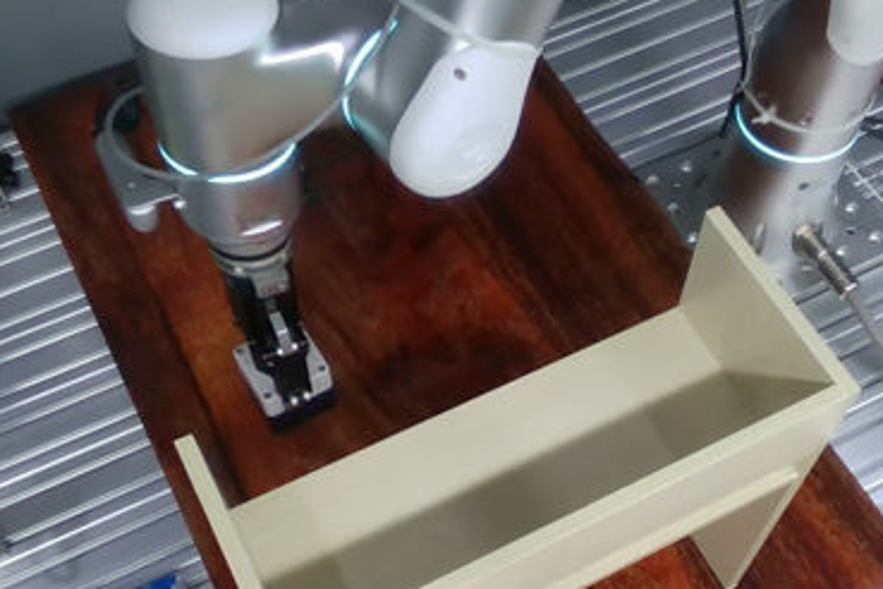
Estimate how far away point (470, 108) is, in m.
0.716
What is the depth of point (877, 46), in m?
0.957
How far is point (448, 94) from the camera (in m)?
0.705
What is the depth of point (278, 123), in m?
0.777
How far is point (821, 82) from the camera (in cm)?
98.7
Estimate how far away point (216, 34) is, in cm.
68.8
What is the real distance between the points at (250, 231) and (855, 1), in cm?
51.5
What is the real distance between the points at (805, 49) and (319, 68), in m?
0.457
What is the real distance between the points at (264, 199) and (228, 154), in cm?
5.6
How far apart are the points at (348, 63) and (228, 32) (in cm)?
8.4
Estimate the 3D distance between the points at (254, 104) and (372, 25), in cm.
9.5
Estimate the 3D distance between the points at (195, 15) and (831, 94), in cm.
58.3
